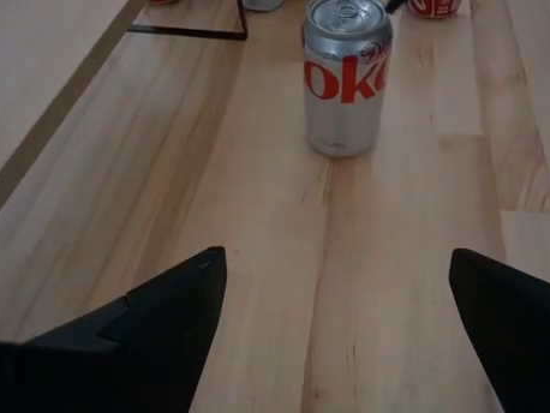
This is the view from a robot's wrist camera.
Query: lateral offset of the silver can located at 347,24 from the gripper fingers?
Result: Maybe 0.016 m to the right.
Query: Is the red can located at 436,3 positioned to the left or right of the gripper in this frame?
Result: Easy: right.
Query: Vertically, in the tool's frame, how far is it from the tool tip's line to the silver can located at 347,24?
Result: Shift 0.077 m up to line up.
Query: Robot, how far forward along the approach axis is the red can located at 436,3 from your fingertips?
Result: Still 0.383 m.
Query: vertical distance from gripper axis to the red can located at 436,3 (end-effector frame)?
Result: You need 0.115 m up.
